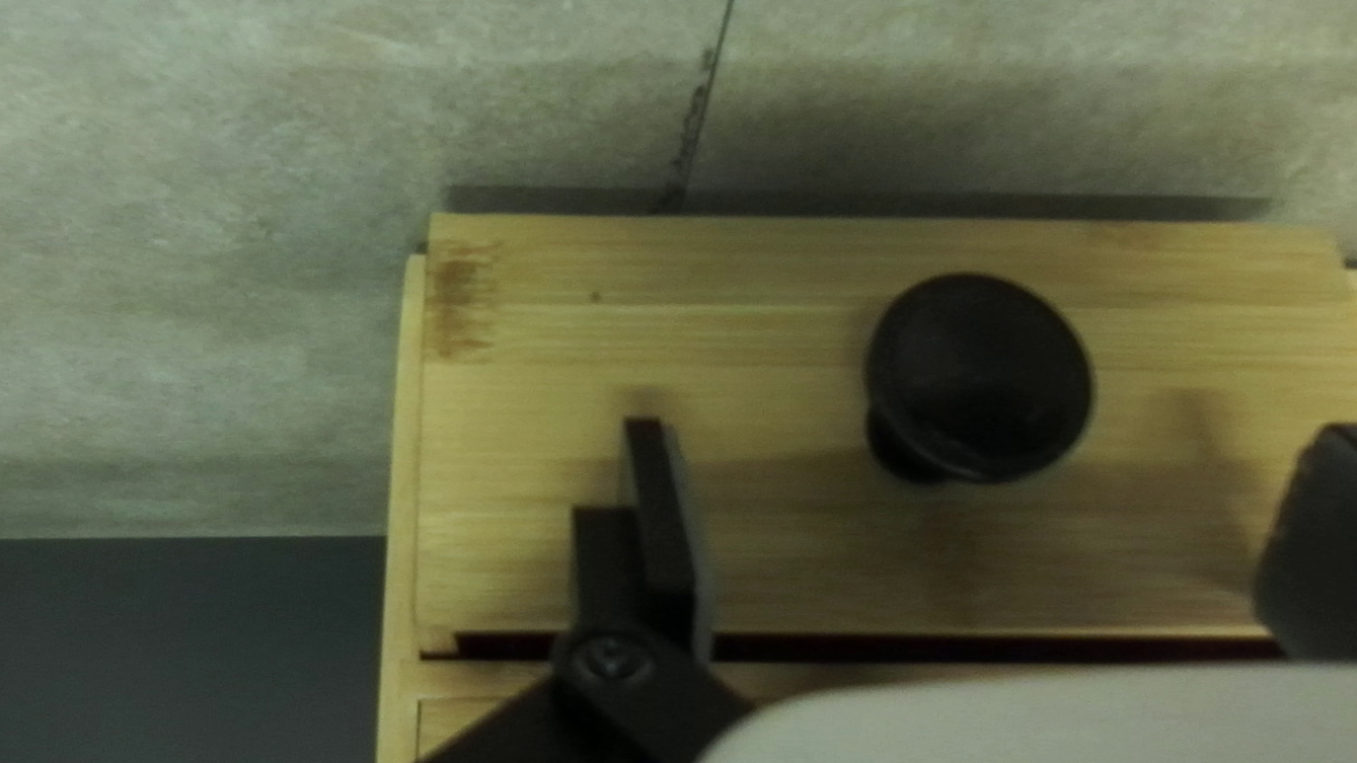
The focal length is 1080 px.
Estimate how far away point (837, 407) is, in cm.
16.7
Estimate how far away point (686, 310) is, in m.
0.173
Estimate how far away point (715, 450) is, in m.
0.165
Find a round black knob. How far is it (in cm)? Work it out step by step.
Location: (982, 377)
Edge pixels: (864, 378), (1092, 378)
Apparent size = 1092 - 864 = 228 px
Physical size ≈ 3.2 cm
Depth = focal length · physical size / apparent size = 1080 · 3.2 / 228 = 15.2 cm
